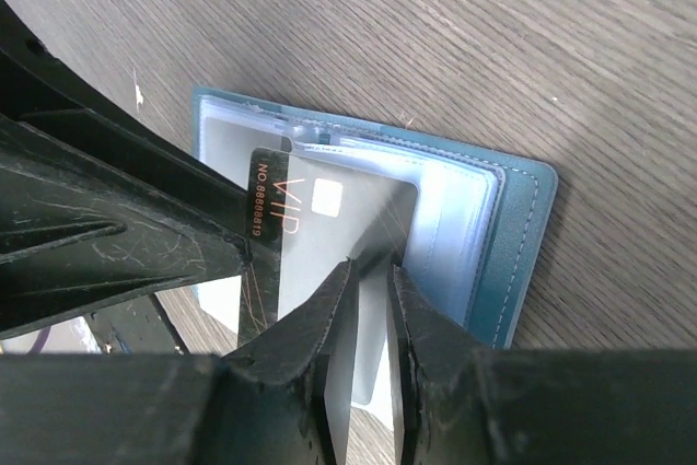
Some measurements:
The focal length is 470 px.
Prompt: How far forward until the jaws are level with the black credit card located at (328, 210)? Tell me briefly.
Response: About 1.5 cm, forward only.

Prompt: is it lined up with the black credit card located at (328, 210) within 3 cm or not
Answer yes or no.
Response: yes

